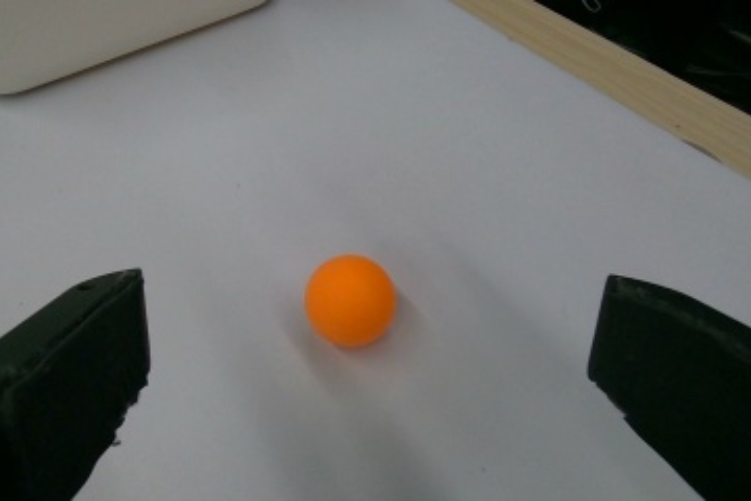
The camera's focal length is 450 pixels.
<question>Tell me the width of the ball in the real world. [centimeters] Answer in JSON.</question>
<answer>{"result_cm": 3.9}</answer>
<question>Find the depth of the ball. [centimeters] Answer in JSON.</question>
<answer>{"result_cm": 18.3}</answer>
